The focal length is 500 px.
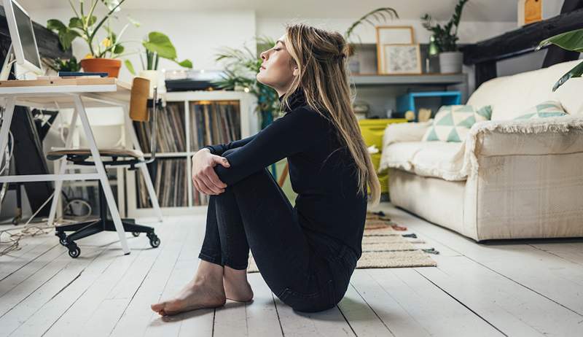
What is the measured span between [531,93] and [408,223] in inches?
44.0

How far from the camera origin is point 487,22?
4.72 m

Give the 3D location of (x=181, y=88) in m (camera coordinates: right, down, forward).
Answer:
(-0.80, -0.58, 3.65)

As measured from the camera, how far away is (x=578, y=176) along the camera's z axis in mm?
2273

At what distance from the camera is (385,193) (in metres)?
4.06

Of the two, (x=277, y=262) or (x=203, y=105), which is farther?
(x=203, y=105)

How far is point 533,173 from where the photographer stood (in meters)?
2.27

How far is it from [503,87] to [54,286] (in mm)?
3025

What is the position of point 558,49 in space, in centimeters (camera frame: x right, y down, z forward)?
(184, -82, 344)

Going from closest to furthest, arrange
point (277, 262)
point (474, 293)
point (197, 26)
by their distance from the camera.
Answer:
point (277, 262) < point (474, 293) < point (197, 26)

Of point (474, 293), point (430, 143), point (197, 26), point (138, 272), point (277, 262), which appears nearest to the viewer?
point (277, 262)

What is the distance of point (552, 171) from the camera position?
2264mm

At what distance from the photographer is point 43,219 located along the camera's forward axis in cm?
338

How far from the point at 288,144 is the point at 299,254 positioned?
0.29 metres

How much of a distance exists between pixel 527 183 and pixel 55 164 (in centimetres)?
292

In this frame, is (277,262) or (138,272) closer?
(277,262)

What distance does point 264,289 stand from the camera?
5.62ft

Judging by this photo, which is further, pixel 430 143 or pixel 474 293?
pixel 430 143

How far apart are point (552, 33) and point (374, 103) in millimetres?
1743

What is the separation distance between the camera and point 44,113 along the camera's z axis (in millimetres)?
3789

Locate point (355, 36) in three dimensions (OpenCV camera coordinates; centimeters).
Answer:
(59, -120, 453)

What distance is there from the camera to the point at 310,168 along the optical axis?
4.47ft

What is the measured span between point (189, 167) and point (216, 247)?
90.6 inches
